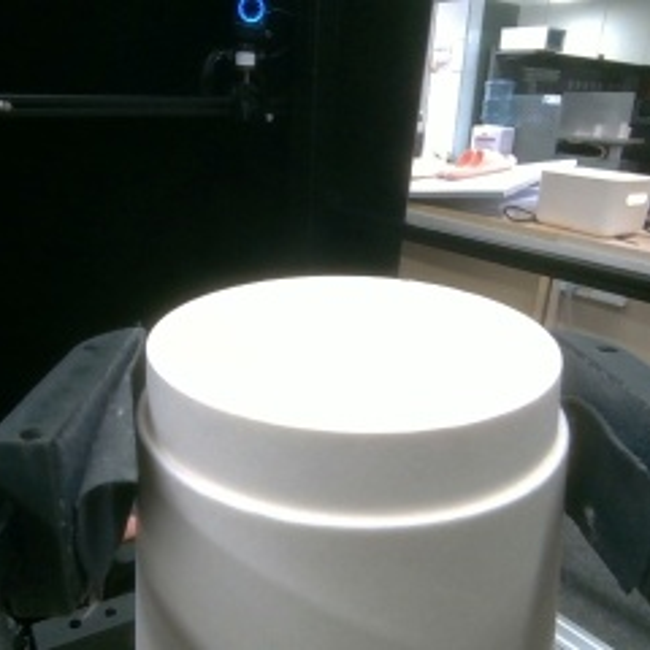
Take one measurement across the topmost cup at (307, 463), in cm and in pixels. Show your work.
Physical span ≈ 5.6 cm
Endpoints: (142, 463), (567, 463)
Apparent span = 567 - 142 = 425 px
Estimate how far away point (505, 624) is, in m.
0.074
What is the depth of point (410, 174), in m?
1.356
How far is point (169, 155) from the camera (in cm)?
127.4
